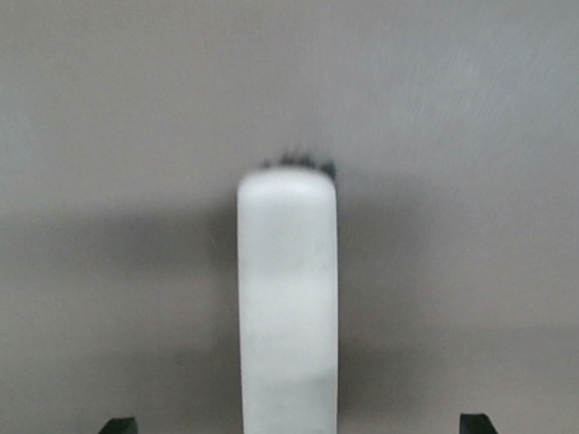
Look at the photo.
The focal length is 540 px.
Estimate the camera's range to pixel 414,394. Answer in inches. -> 10.1 in
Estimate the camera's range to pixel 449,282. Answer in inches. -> 9.8 in
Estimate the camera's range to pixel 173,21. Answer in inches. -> 9.9 in
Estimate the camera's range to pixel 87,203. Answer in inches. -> 10.4 in
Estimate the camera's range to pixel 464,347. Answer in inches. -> 9.9 in
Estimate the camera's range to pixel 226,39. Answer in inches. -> 9.8 in
